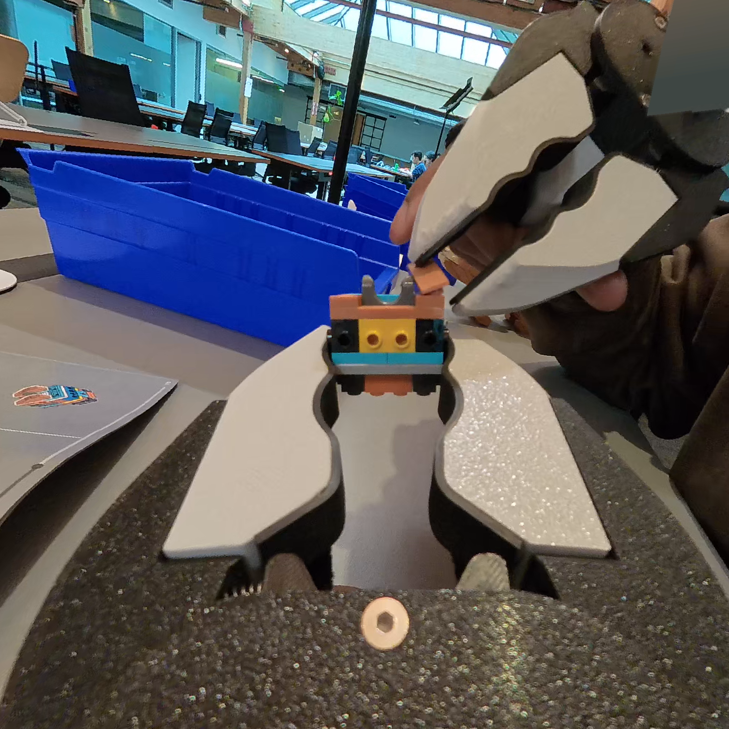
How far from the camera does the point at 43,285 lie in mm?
356

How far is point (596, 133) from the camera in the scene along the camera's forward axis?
0.14m

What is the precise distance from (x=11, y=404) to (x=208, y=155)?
2.63 metres

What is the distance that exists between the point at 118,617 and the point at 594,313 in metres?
0.31

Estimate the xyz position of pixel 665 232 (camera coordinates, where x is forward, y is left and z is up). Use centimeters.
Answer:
(12.4, -10.3, 4.5)

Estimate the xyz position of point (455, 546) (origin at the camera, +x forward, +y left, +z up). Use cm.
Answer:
(7.3, -1.8, -3.4)

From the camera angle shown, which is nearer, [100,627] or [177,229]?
[100,627]

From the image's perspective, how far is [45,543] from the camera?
16.9 centimetres

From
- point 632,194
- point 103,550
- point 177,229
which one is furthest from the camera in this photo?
point 177,229

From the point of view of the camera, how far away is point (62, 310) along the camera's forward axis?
0.33 meters

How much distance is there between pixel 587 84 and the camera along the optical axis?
13.7cm

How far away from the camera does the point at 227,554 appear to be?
6.4 centimetres

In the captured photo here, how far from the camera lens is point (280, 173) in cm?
413.0

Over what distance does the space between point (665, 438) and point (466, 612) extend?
40.2 centimetres

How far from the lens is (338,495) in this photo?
0.244 ft

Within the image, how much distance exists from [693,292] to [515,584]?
1.091 feet
